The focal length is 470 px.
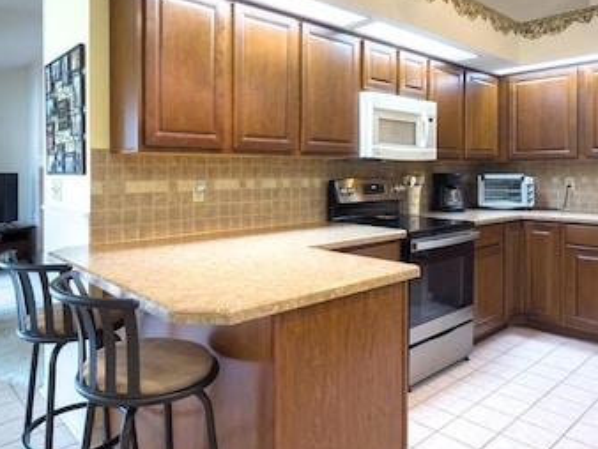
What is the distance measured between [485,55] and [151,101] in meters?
2.73

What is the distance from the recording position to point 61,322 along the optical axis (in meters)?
1.77

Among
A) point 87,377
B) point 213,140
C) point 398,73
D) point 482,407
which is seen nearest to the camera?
point 87,377

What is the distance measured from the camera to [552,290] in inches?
152

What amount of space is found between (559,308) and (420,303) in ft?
5.30

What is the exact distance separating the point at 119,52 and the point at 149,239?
92 centimetres

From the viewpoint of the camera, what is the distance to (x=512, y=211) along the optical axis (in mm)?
4233

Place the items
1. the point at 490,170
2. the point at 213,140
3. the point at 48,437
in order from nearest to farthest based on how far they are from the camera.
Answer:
the point at 48,437, the point at 213,140, the point at 490,170

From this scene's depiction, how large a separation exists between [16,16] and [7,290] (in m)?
2.97

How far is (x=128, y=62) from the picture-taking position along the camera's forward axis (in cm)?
202

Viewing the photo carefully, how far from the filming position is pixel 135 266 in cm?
177

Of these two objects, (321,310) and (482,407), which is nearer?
(321,310)

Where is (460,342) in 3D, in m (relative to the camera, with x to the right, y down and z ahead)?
(1.06, 0.76, 3.28)

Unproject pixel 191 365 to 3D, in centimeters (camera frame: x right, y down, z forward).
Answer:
(-32, 41, 142)

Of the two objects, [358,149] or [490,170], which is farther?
[490,170]

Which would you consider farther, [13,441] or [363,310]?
[13,441]

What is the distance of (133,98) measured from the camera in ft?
6.58

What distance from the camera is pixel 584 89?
12.6 ft

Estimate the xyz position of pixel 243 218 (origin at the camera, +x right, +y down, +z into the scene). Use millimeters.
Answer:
(-344, -49, 2830)

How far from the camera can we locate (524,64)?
13.0 ft

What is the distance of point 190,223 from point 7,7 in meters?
2.37

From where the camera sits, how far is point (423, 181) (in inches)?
162

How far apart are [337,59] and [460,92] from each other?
1571 millimetres
